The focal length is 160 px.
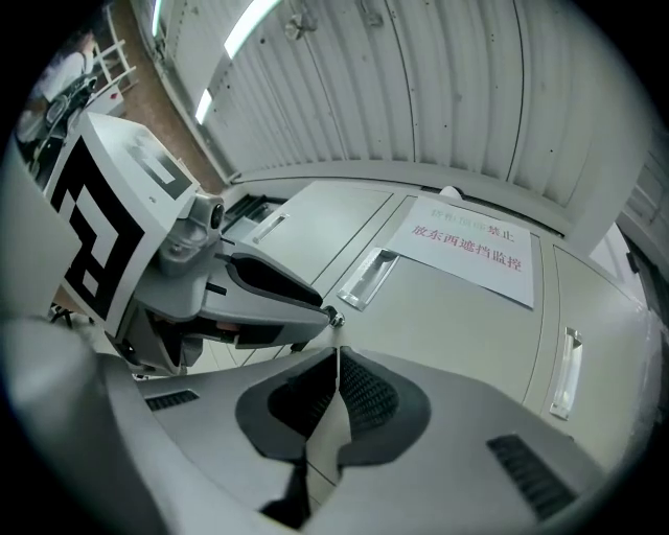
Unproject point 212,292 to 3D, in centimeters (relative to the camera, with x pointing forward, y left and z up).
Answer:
(7.6, 7.0, -1.4)

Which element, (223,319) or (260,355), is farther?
(260,355)

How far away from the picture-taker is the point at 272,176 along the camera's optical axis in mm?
2401

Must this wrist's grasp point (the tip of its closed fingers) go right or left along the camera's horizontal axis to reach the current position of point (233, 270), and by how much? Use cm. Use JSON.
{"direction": "left", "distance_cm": 6.4}

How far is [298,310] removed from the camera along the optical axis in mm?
111

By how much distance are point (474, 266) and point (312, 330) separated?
0.214 meters

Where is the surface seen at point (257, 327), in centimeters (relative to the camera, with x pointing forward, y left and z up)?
(8.8, 4.8, -3.7)

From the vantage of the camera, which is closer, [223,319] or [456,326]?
[223,319]

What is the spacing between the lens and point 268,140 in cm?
195.4

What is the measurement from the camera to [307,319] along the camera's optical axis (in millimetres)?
113

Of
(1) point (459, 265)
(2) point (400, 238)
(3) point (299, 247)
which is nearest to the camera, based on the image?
(1) point (459, 265)

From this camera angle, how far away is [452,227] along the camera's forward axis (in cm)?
21.9

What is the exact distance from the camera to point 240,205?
341.6 centimetres

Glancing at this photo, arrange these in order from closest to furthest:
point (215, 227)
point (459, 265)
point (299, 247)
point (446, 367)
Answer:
point (215, 227)
point (446, 367)
point (459, 265)
point (299, 247)

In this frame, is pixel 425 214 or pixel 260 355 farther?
pixel 425 214

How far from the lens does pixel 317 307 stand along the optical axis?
0.423 feet

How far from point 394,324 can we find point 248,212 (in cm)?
334.8

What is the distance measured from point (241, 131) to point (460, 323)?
12.008 ft

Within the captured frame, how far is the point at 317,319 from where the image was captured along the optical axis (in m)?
0.120

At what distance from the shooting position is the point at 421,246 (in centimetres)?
21.6

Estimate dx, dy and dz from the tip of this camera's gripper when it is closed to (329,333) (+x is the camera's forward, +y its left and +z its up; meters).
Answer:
(0.073, 0.002, -0.025)

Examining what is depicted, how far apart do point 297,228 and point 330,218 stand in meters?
0.076

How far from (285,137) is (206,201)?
2.456 m

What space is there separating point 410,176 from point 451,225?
1.150m

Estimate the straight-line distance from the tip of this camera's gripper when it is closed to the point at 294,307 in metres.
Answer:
0.034

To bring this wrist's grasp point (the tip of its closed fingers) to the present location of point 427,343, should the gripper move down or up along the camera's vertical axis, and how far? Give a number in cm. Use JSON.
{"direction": "down", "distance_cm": 2.5}

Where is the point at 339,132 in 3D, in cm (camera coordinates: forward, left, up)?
(128.4, -2.1, 133.2)
